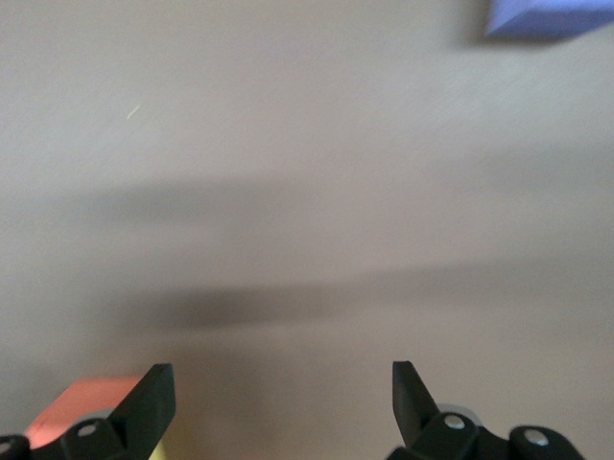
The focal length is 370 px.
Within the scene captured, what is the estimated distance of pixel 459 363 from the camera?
30.9 cm

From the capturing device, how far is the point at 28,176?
0.290 metres

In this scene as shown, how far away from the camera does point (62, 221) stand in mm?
297

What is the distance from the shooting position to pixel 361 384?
0.318 meters

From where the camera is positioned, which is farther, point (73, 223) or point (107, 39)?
point (73, 223)

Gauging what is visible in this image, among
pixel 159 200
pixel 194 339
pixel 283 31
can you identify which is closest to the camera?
pixel 283 31

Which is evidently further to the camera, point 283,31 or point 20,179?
point 20,179

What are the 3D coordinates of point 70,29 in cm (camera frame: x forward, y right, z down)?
(26.2, -17.0, -14.4)

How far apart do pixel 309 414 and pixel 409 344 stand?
0.109 m

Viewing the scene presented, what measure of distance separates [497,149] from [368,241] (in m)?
0.114

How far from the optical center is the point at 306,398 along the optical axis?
0.324 m

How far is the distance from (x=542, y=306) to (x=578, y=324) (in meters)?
0.035

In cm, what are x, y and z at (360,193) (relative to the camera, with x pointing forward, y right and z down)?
(28.0, 3.8, -2.9)

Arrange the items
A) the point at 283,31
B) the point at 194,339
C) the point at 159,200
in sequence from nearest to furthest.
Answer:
the point at 283,31
the point at 159,200
the point at 194,339

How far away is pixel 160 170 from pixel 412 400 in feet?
0.800

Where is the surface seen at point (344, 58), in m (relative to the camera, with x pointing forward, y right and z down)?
(0.258, 0.025, -0.121)

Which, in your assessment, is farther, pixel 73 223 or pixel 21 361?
pixel 21 361

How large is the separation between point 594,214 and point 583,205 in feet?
0.036

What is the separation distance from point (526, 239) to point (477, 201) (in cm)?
4.9

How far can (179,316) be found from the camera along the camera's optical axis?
0.311 m

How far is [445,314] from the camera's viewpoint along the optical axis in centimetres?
30.0

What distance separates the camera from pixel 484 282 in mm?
291

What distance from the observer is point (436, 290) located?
29.5cm
